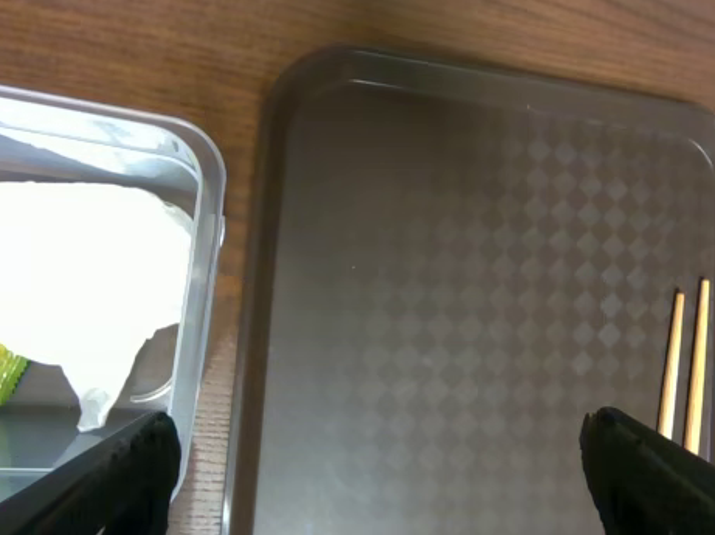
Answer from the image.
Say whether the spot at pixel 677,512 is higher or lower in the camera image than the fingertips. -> In the camera image, the spot at pixel 677,512 appears lower than the fingertips.
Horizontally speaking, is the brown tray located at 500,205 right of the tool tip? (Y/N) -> Y.
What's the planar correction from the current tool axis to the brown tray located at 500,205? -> It's 0.067 m to the right and 0.027 m down in the gripper's frame.
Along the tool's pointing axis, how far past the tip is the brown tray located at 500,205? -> 0.201 m ahead.
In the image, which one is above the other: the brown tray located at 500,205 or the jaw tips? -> In the image, the brown tray located at 500,205 is above the jaw tips.
